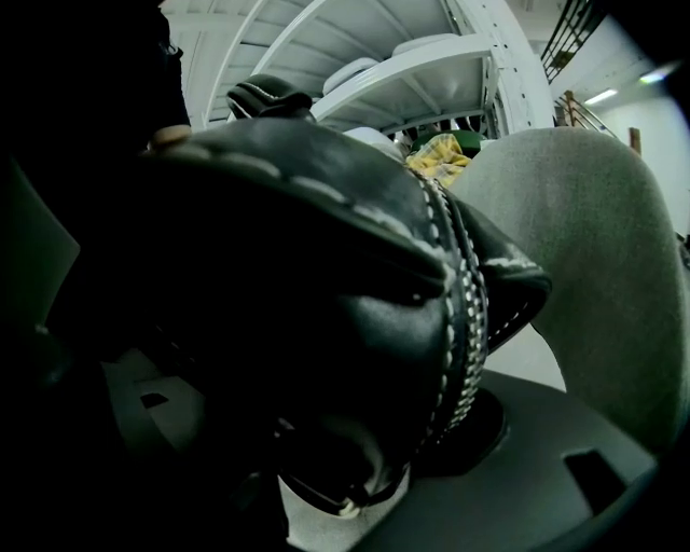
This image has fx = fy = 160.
[request] Tell me the distance from the viewpoint to the surface at (418, 164). (in m)
[reply] 0.407 m
[request] Tell me the distance from the viewpoint to the surface at (431, 151). (in m)
[reply] 0.383 m
[request] Tell me the distance from the viewpoint to the surface at (467, 159). (in m)
[reply] 0.345 m
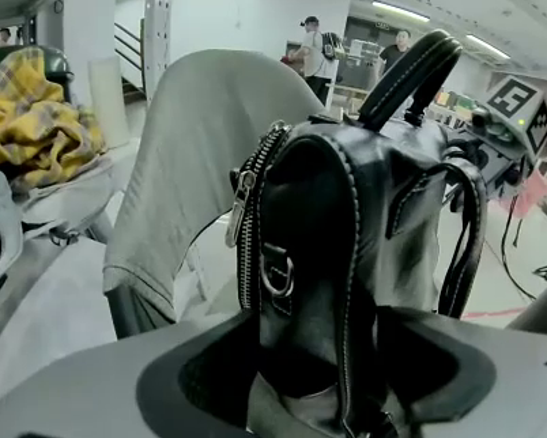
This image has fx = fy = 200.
[request] Tell me the distance from the viewpoint to the grey chair at (195, 157). (in m)
[reply] 0.294 m
[request] Tell me the distance from the viewpoint to the surface at (289, 121). (in m)
[reply] 0.369 m
[request] Tell me the distance from the viewpoint to the surface at (143, 299). (in m)
[reply] 0.153 m
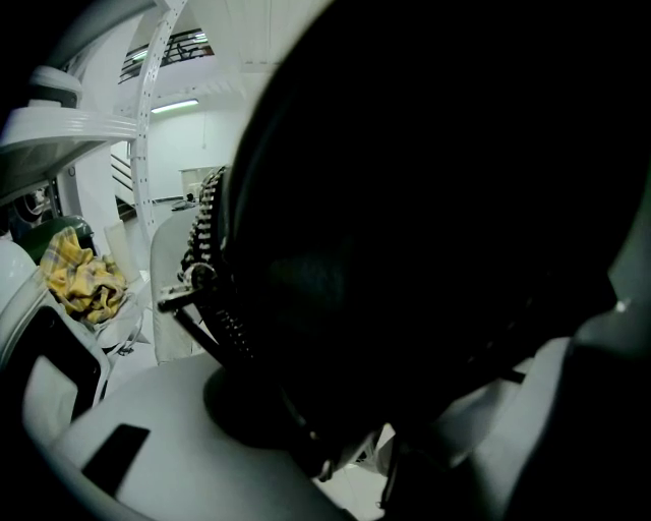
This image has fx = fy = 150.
[request] Tell me the distance from the viewpoint to the surface at (196, 169). (in m)
[reply] 2.651 m
[request] Tell me the distance from the viewpoint to the surface at (193, 200). (in m)
[reply] 2.502 m
